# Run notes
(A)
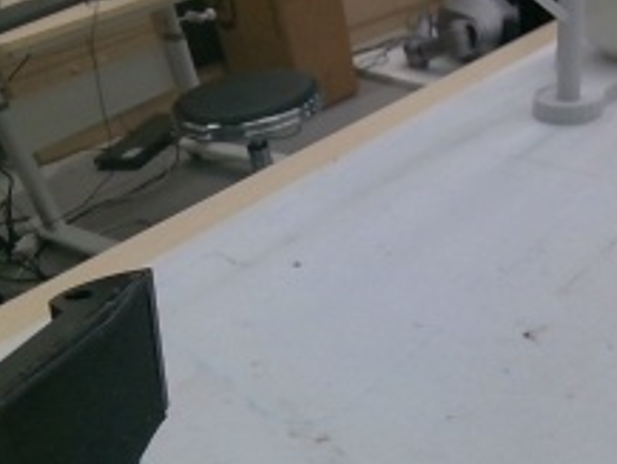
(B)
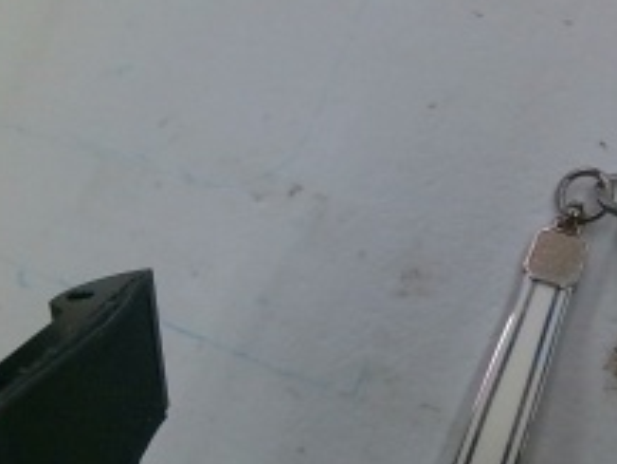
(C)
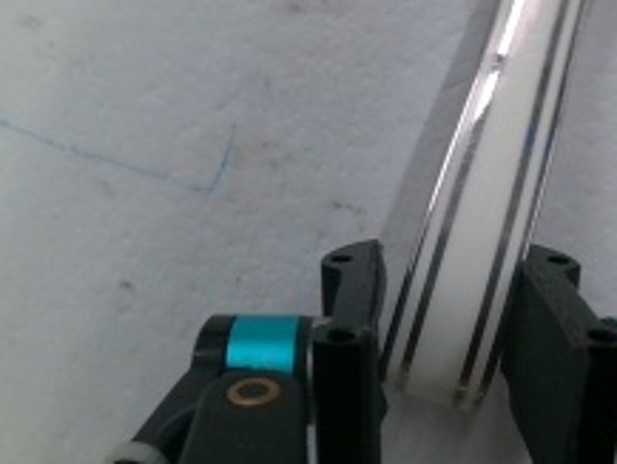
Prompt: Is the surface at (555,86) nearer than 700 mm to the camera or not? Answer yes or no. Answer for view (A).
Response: yes

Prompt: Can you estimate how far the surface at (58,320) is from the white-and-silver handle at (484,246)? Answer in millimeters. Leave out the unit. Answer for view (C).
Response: 82

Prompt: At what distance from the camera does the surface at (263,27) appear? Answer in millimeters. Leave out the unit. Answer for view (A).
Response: 2264

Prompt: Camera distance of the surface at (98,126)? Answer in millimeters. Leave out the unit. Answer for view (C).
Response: 123

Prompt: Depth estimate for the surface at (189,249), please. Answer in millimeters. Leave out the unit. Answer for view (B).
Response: 234

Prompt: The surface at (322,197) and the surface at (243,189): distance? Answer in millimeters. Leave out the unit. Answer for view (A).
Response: 107

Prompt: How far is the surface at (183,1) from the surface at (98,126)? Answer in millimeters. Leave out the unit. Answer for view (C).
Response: 28

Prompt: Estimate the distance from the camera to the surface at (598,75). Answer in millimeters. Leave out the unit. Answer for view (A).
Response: 536

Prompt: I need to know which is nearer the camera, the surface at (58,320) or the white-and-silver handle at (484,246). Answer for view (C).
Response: white-and-silver handle at (484,246)

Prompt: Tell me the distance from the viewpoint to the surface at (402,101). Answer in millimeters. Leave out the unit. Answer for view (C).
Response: 113

